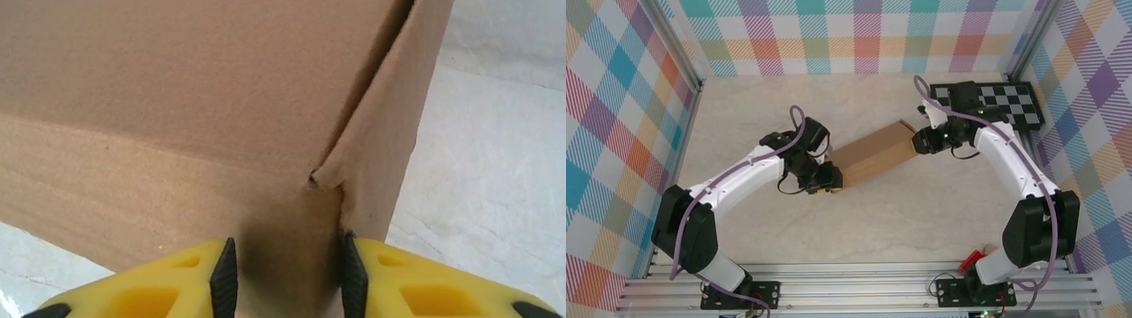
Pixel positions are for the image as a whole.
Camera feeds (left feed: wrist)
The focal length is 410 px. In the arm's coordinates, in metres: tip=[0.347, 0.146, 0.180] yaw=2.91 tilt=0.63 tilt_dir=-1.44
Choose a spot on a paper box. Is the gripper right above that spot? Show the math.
Paper box: pixel (193, 54)
Where the gripper would land: (287, 261)
Offset right in the image ≈ -0.038 m
Offset up in the image ≈ 0.058 m
Image right, in the arm's axes = (cos(yaw), sin(yaw)) = (cos(2.91), sin(2.91)) = (-0.973, 0.230)
Image up, in the arm's axes = (-sin(yaw), cos(yaw)) = (-0.230, -0.973)
Move = offset right * image right + offset up * image up = -0.038 * (-0.973, 0.230) + 0.058 * (-0.230, -0.973) = (0.024, -0.065) m
New position = tip + move = (0.347, 0.146) + (0.024, -0.065) = (0.371, 0.081) m
Length of the move = sqrt(0.024^2 + (-0.065)^2) = 0.069 m
Lined up (within 0.02 m)? 0.069 >= 0.02, so no
